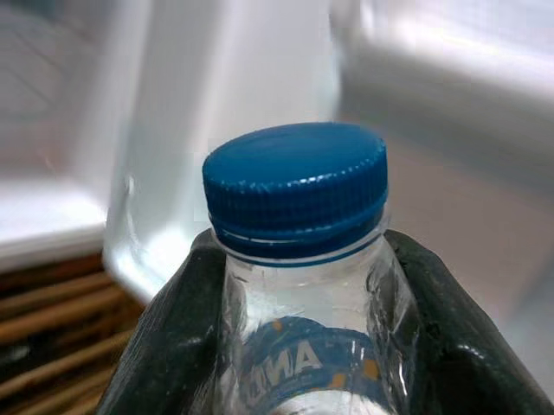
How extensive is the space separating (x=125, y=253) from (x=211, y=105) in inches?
5.85

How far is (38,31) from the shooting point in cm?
43.1

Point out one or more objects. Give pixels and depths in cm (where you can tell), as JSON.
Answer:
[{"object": "clear plastic bottle", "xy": [299, 286]}, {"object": "blue cap", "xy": [296, 185], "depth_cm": 5.4}]

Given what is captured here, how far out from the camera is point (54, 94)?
46.4 centimetres

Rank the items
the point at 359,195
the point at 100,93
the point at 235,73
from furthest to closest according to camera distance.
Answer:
the point at 100,93
the point at 235,73
the point at 359,195

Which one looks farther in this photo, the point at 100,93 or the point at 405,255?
the point at 100,93

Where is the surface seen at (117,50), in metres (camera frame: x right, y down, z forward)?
(-0.172, -0.164, 0.374)

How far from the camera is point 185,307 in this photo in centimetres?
6.3

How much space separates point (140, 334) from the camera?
0.06m

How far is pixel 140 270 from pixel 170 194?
71 mm

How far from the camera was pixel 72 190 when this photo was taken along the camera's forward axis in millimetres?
446

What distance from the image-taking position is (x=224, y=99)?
29.6 cm

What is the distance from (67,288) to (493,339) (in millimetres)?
406

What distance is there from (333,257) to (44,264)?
40.0 cm

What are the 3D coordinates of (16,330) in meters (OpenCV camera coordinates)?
(-0.234, 0.113, 0.313)

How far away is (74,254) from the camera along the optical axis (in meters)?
0.39

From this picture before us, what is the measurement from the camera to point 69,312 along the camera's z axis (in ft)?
1.17

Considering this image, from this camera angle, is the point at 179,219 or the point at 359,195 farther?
the point at 179,219
